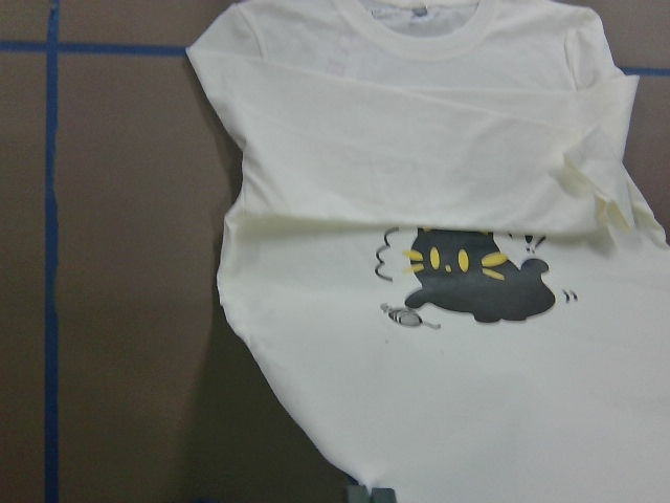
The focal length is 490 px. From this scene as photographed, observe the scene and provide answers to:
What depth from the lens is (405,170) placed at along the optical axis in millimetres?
495

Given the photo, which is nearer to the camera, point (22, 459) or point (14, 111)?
point (22, 459)

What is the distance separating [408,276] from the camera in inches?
18.75

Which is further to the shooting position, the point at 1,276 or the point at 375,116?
the point at 375,116

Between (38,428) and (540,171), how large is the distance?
534 mm

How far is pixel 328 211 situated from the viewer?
0.47m

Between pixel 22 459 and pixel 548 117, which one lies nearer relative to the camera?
pixel 22 459

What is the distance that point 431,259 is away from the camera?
0.49 metres

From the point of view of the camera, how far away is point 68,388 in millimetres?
398

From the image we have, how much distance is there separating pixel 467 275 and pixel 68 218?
1.226ft

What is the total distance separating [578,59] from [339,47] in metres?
0.29

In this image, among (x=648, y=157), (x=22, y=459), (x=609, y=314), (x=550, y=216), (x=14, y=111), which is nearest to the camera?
(x=22, y=459)

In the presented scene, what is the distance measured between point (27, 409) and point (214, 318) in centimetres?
16.1

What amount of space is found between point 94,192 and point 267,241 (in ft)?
0.52

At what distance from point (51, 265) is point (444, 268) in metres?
0.36

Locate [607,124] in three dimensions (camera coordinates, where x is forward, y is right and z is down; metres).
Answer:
(0.565, 0.317, -0.151)

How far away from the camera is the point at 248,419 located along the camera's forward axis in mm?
422

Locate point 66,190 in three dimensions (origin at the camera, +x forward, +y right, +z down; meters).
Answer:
(0.426, -0.236, -0.056)

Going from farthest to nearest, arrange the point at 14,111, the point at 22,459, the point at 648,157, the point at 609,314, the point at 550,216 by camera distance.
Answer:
1. the point at 648,157
2. the point at 550,216
3. the point at 609,314
4. the point at 14,111
5. the point at 22,459

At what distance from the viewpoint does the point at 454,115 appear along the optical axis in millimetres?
514

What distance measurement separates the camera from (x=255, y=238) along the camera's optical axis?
451 millimetres

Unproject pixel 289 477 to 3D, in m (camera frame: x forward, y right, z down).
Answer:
(0.421, -0.040, 0.193)

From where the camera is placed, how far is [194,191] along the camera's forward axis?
0.45 metres
